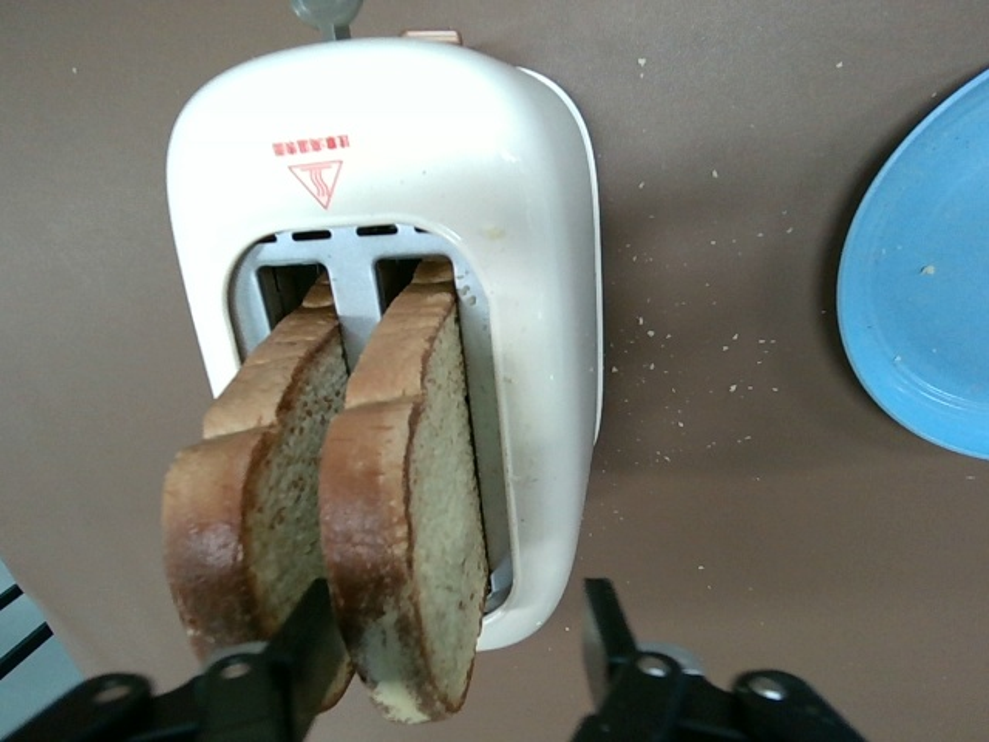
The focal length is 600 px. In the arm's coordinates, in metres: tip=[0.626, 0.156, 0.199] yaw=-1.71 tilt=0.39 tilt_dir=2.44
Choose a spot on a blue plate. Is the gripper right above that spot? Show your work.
Blue plate: at (915, 258)
Spot straight below the gripper: (462, 604)
Offset right in the image ≈ 0.176 m
Offset up in the image ≈ 0.054 m
Image right, in the arm's axes = (cos(yaw), sin(yaw)) = (cos(-1.71), sin(-1.71)) = (-0.139, -0.990)
Image up, in the arm's axes = (-sin(yaw), cos(yaw)) = (0.990, -0.139)
Move = offset right × image right + offset up × image up = 0.176 × (-0.139, -0.990) + 0.054 × (0.990, -0.139) = (0.029, -0.182) m
New position = tip + move = (0.626, 0.156) + (0.029, -0.182) = (0.655, -0.026) m
Distance to move = √(0.029² + (-0.182)²) = 0.184 m
Lined up (within 0.02 m)? 0.184 ≥ 0.02, so no
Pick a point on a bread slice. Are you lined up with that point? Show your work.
Bread slice: at (399, 506)
Spot straight below the gripper: (462, 604)
Offset right in the image ≈ -0.005 m
Offset up in the image ≈ 0.049 m
Image right, in the arm's axes = (cos(yaw), sin(yaw)) = (cos(-1.71), sin(-1.71)) = (-0.139, -0.990)
Image up, in the arm's axes = (-sin(yaw), cos(yaw)) = (0.990, -0.139)
Move = offset right × image right + offset up × image up = -0.005 × (-0.139, -0.990) + 0.049 × (0.990, -0.139) = (0.049, -0.002) m
New position = tip + move = (0.626, 0.156) + (0.049, -0.002) = (0.675, 0.154) m
Distance to move = √(0.049² + (-0.002)²) = 0.049 m
Lined up (within 0.02 m)? 0.049 ≥ 0.02, so no
